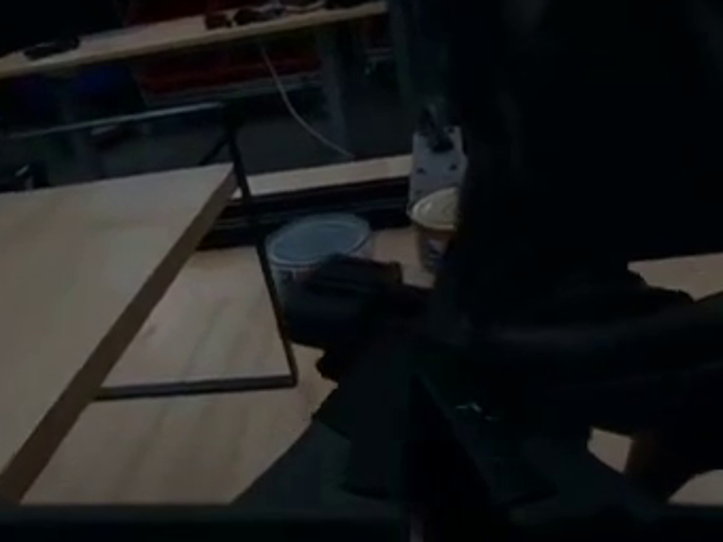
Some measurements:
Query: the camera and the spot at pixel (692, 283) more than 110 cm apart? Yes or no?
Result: No.
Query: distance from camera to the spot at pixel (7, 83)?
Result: Approximately 310.5 cm.
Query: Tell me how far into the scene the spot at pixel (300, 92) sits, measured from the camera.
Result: The spot at pixel (300, 92) sits about 328.2 cm away.
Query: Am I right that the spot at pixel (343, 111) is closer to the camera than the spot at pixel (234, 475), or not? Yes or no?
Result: No.
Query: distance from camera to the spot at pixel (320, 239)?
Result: The spot at pixel (320, 239) sits about 53.5 cm away.
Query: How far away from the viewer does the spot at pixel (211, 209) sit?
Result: 32.8 cm.
